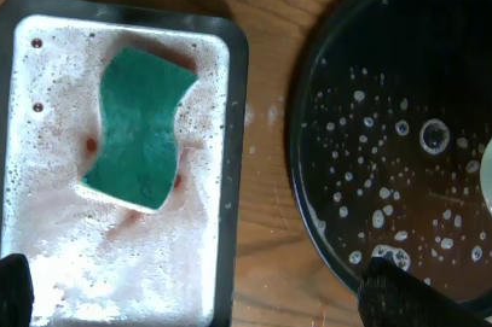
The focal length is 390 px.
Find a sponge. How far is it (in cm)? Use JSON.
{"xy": [135, 128], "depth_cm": 30.2}
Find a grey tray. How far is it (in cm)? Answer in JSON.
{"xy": [0, 162], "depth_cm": 29.5}
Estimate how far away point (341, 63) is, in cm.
36.5
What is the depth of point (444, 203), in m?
0.393
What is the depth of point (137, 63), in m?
0.299
